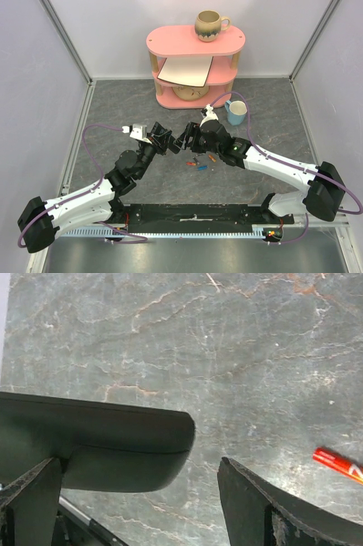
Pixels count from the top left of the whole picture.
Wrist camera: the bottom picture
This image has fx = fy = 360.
| L/R offset from the fingertips to the batteries at pixel x=344, y=467 (cm; positive means right) | 14.6 |
| remaining stroke from the gripper tips to the batteries at pixel x=344, y=467 (cm) | 5.4 |
| the remote at pixel x=81, y=433 left or right of hand | left |
| axial distance tip to the remote at pixel x=81, y=433 (cm) | 1.0 |
